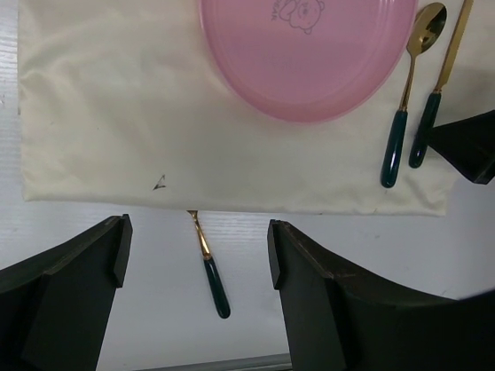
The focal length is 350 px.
If the gripper moves 50 cm in the direction it points, is it still short of the pink plate at x=304, y=43, or not?
Options: No | Yes
No
Q: lateral offset of the pink plate at x=304, y=43 from the end effector's fingertips.
Options: left: 9 cm | right: 9 cm
right: 9 cm
How far forward must the end effector still travel before its fingertips come level with the cloth at x=133, y=122?
Options: 15 cm | 33 cm
15 cm
How far across, left or right, is the gold spoon at x=430, y=19 from the jaws?
Options: left: 21 cm | right: 21 cm
right: 21 cm
